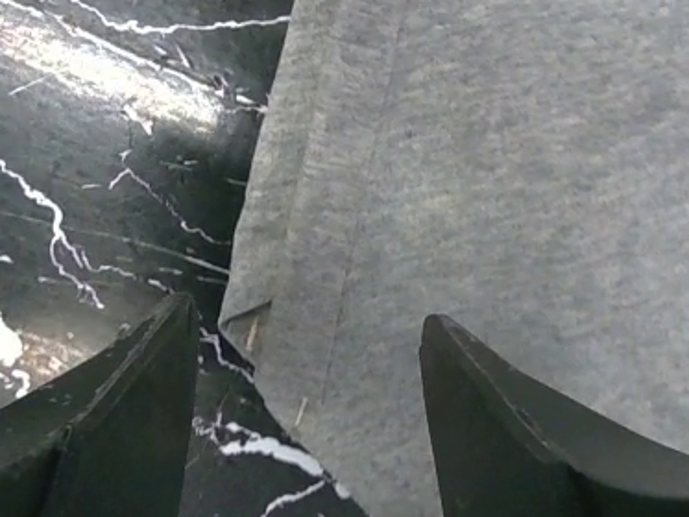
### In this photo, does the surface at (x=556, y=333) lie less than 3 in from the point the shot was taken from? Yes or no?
no

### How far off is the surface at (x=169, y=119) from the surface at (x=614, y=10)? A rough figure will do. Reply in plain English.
Just about 4 in.

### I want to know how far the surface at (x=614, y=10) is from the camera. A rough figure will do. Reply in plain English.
Its depth is about 6 in.

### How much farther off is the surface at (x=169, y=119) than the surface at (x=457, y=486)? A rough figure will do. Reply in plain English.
2 in.

